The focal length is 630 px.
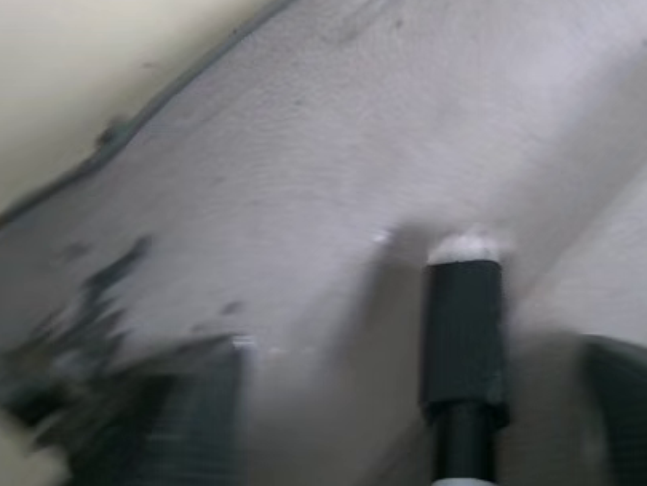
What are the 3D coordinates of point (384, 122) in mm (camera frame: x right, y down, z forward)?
(12, -23, 122)

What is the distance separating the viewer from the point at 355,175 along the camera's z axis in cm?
11.7

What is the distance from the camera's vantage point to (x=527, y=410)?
0.10 metres

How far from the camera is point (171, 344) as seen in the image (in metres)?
0.10

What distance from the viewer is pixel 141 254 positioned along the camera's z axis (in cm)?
10.3

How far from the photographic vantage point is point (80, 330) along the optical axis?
95 millimetres

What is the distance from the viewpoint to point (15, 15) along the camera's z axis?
13.6 centimetres

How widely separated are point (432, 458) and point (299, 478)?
22 millimetres

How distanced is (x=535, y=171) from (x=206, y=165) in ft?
0.20

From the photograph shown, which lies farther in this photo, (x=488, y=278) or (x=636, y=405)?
(x=488, y=278)

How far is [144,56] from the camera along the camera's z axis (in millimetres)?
129

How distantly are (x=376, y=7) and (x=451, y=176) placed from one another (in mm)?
38

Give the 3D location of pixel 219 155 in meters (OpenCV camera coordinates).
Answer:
(-0.018, -0.015, 0.114)

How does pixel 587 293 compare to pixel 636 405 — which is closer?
pixel 636 405

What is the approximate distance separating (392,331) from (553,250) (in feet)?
0.12

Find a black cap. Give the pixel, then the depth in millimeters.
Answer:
(462,397), 90 millimeters

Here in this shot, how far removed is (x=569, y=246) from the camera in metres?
0.12
